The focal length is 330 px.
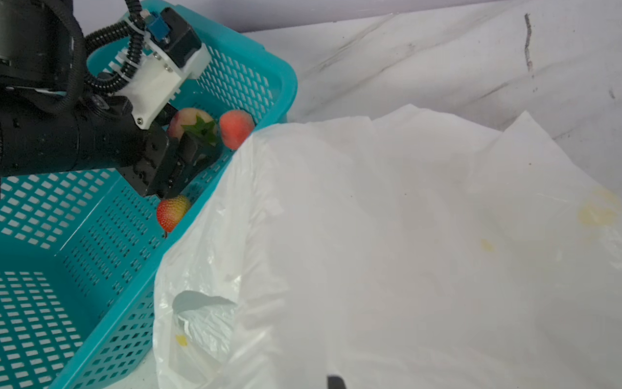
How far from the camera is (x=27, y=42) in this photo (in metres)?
0.204

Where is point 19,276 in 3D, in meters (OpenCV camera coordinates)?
(-0.329, 0.087, 0.377)

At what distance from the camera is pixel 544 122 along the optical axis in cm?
30.2

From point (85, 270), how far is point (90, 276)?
0.013m

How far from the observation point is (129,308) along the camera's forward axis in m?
0.240

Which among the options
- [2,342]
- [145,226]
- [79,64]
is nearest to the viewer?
[79,64]

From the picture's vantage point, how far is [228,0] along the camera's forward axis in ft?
1.513

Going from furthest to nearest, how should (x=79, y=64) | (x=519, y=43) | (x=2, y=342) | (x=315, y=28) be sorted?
1. (x=315, y=28)
2. (x=519, y=43)
3. (x=2, y=342)
4. (x=79, y=64)

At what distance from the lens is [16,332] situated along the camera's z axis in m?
0.316

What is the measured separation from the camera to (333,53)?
0.411m

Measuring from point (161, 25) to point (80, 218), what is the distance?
27.5 cm

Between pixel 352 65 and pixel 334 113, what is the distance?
6.4cm

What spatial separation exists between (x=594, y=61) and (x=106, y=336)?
47.2 centimetres

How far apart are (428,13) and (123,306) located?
16.42 inches

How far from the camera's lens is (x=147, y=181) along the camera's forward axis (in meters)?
0.311

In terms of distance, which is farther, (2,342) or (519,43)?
(519,43)

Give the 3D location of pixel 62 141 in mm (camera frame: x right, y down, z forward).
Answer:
(-177, -35, 240)

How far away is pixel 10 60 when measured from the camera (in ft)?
0.659

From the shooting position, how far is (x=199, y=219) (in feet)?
0.695

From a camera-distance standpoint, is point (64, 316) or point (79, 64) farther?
point (64, 316)

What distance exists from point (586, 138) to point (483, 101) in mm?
92

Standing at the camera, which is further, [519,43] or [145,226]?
[145,226]

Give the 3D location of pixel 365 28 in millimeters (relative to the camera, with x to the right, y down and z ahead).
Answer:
(67, -191, 412)
